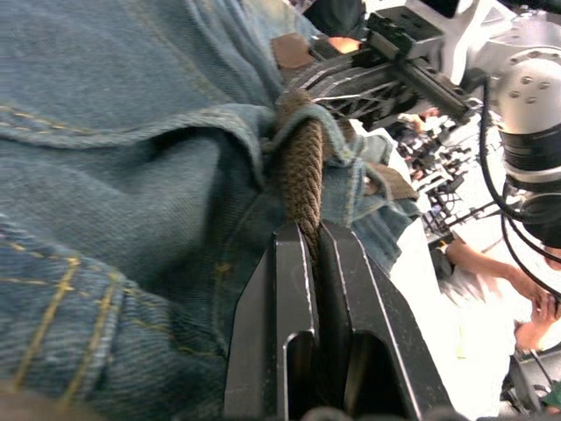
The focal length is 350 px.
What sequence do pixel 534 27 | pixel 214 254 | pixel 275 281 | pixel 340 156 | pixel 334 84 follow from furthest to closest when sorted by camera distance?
pixel 534 27 > pixel 334 84 > pixel 340 156 > pixel 214 254 > pixel 275 281

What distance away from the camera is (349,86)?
0.590ft

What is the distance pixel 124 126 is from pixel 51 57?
3.0 centimetres

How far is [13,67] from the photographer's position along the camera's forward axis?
9.6 centimetres

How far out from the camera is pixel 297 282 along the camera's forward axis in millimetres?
67

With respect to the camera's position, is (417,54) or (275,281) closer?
(275,281)

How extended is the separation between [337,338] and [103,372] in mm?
45

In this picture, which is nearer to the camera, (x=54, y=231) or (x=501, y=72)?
(x=54, y=231)

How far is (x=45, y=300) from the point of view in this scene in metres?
0.065

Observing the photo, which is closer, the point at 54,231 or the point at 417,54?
the point at 54,231

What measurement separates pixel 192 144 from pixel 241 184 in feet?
0.077

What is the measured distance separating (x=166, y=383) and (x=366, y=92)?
0.541 ft

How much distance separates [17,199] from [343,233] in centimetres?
7.2

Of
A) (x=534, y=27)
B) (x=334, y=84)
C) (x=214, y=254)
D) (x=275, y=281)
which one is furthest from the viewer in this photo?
(x=534, y=27)

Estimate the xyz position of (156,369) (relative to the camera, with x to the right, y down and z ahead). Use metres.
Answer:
(-0.026, 0.034, 0.072)

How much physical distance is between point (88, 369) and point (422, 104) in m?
0.215

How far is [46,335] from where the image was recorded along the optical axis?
0.063 meters

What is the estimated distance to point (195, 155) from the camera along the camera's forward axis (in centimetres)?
12.2

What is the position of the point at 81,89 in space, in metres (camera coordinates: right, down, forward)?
(-0.064, -0.039, 0.111)

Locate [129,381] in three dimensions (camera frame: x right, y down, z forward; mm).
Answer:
(-30, 35, 69)

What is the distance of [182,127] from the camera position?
0.125 m

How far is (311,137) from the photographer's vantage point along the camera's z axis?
11.5 centimetres

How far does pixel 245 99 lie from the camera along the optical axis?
0.195 m
